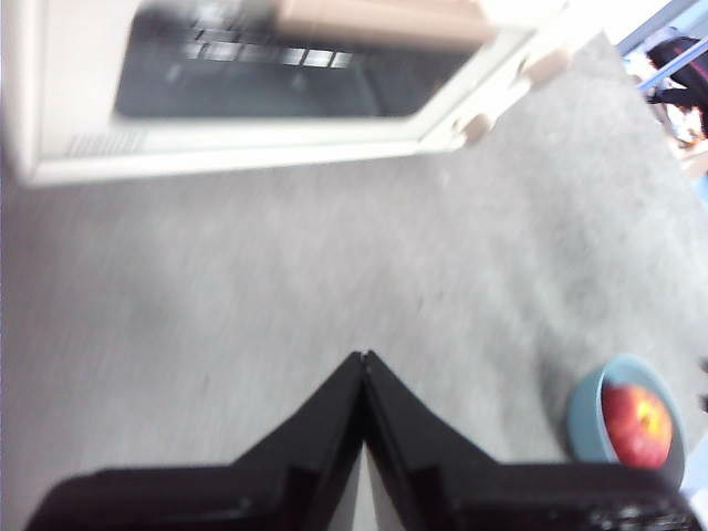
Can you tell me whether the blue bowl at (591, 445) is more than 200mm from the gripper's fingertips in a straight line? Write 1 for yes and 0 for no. 1
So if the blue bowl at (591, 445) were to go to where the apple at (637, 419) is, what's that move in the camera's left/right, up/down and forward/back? right: 42mm, up: 19mm and forward: 7mm
